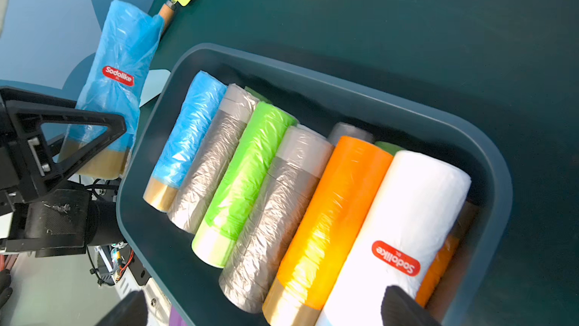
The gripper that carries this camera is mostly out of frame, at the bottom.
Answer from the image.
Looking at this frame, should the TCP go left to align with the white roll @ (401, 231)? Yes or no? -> No
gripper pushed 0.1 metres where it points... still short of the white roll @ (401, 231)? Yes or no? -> No
